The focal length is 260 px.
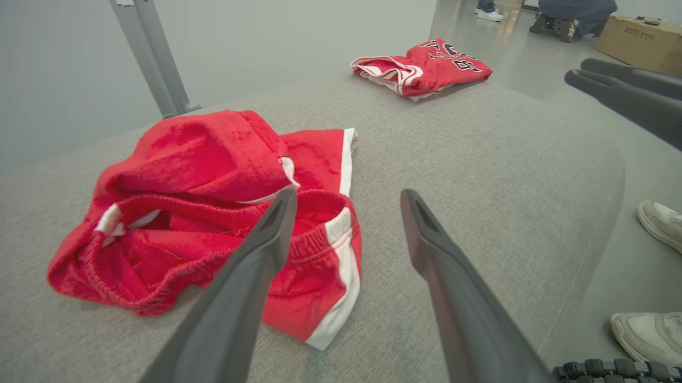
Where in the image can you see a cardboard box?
(636, 34)

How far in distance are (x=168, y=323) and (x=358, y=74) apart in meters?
0.434

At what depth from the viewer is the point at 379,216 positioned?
0.229 meters

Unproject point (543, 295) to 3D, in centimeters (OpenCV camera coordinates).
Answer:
(14.9, 8.2, 18.9)

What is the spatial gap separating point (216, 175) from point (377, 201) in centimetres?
13.6

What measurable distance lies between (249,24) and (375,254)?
66.1 centimetres

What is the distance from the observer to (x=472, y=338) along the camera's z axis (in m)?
0.059

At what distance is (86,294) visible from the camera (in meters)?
0.151

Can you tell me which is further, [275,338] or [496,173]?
[496,173]

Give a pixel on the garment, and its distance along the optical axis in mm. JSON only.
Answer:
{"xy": [202, 212], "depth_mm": 176}

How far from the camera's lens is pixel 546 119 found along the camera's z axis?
37.8cm

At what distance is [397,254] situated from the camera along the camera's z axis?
0.205 metres

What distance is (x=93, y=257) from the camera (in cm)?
14.4

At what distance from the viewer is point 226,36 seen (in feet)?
1.986

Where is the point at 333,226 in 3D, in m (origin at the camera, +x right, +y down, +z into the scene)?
(-0.005, 0.025, 0.154)

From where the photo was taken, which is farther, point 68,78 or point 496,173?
point 68,78

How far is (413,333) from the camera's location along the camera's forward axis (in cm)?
17.0

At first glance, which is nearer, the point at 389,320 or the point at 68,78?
the point at 389,320

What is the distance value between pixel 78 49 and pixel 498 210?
0.709 m
